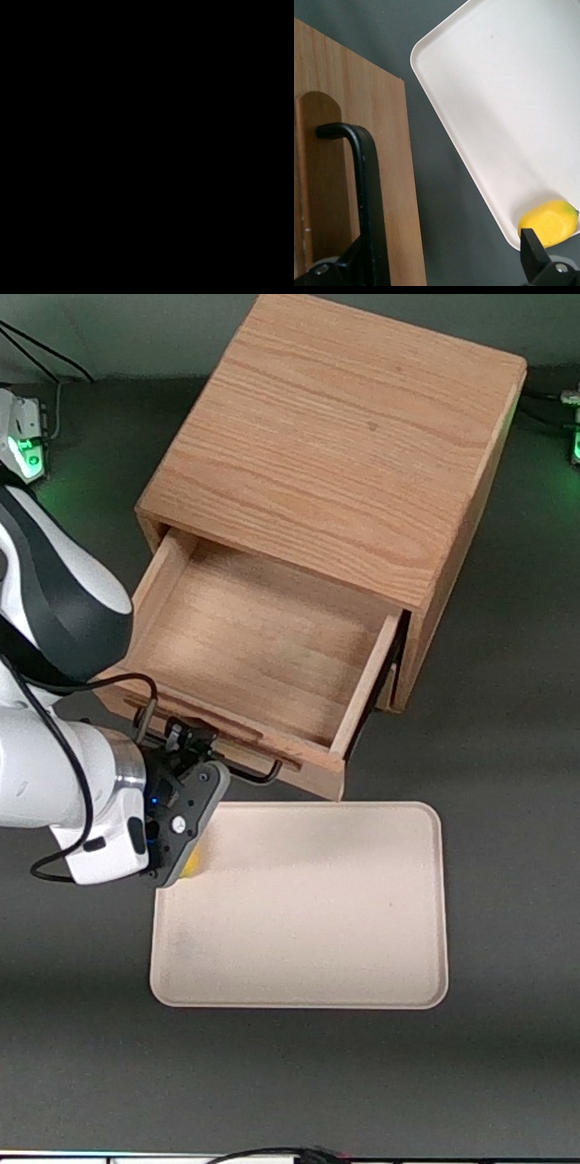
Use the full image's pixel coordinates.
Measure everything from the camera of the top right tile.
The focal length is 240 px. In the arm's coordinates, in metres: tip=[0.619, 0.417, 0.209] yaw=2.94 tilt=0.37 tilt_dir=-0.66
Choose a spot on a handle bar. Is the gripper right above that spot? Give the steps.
Handle bar: at (367, 200)
Going straight down, the gripper lands at: (505, 188)
Error right in the picture ≈ -0.023 m
Error up in the picture ≈ 0.028 m (as if seen from straight overhead; perspective puts the point's pixel below the landing spot)
Picture right, in the arm's axes = (cos(yaw), sin(yaw)) = (cos(2.94), sin(2.94)) = (-0.980, 0.200)
Picture up, in the arm's axes = (-sin(yaw), cos(yaw)) = (-0.200, -0.980)
Move = error right × picture right + error up × picture up = -0.023 × (-0.980, 0.200) + 0.028 × (-0.200, -0.980) = (0.017, -0.032) m
New position = tip + move = (0.619, 0.417) + (0.017, -0.032) = (0.636, 0.385) m
Distance to move = √(0.017² + (-0.032)²) = 0.036 m
Lined up (within 0.02 m)? 0.036 ≥ 0.02, so no
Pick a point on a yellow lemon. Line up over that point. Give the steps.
Yellow lemon: at (548, 223)
Going straight down, the gripper lands at: (505, 188)
Error right in the picture ≈ 0.062 m
Error up in the picture ≈ -0.037 m
Picture right, in the arm's axes = (cos(yaw), sin(yaw)) = (cos(2.94), sin(2.94)) = (-0.980, 0.200)
Picture up, in the arm's axes = (-sin(yaw), cos(yaw)) = (-0.200, -0.980)
Move = error right × picture right + error up × picture up = 0.062 × (-0.980, 0.200) + (-0.037) × (-0.200, -0.980) = (-0.053, 0.049) m
New position = tip + move = (0.619, 0.417) + (-0.053, 0.049) = (0.566, 0.466) m
Distance to move = √((-0.053)² + 0.049²) = 0.072 m
Lined up to begin with (within 0.02 m)? 0.072 ≥ 0.02, so no
